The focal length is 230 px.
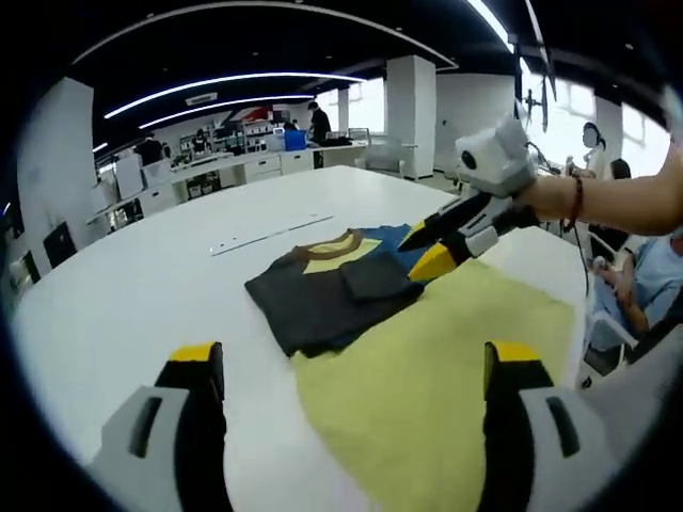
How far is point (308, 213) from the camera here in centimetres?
55.2

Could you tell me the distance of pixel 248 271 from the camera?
1.119 ft

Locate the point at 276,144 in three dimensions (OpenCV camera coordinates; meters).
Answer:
(-0.951, -1.354, 2.506)

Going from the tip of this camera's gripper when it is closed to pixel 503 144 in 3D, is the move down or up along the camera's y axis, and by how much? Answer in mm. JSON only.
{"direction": "up", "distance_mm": 151}

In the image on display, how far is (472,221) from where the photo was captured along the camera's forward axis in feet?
0.63

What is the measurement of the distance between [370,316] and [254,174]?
2.25 meters

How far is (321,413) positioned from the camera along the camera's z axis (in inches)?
6.10

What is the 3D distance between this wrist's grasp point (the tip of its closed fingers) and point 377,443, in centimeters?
10.5

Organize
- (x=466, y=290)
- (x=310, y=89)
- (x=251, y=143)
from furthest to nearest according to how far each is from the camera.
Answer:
(x=310, y=89) → (x=251, y=143) → (x=466, y=290)

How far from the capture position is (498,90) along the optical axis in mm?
2877

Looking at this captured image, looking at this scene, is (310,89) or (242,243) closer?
(242,243)

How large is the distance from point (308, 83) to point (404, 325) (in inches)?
282.21

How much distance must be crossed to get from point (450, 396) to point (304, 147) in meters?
2.70

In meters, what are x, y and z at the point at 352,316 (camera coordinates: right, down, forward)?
(0.001, 0.074, 0.252)

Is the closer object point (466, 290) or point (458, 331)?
point (458, 331)

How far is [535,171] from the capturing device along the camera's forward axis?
6.63 inches

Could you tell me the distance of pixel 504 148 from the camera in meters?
0.16

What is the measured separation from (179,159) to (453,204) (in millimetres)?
5714

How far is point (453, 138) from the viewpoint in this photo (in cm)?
414.0

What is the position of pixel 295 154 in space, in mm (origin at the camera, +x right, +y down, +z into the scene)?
(-628, -1073, 2260)

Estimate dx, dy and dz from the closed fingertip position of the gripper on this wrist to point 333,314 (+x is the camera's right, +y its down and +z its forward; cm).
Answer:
(-1.9, 2.2, 13.0)

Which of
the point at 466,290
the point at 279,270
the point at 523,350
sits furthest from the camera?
the point at 279,270

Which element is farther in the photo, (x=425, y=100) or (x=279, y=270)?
(x=425, y=100)

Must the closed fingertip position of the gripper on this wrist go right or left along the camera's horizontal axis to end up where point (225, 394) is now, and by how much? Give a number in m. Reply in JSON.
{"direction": "left", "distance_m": 0.120}

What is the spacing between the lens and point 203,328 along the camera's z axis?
231 millimetres

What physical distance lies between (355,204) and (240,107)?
6.70m

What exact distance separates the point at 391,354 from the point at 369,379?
0.04 m
